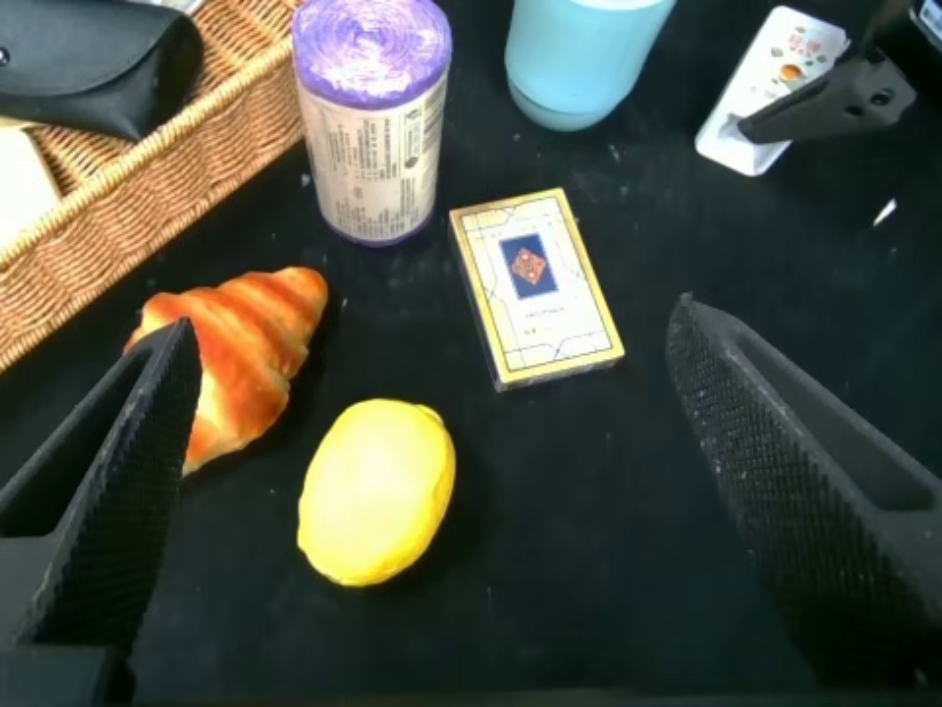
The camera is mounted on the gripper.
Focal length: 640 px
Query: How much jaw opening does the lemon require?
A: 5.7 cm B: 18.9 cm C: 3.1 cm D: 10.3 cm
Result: A
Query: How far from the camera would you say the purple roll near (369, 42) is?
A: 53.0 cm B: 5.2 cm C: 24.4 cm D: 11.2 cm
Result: C
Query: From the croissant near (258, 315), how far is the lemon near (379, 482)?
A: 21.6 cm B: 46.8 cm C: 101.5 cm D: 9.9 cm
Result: D
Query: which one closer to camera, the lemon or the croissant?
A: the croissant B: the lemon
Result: B
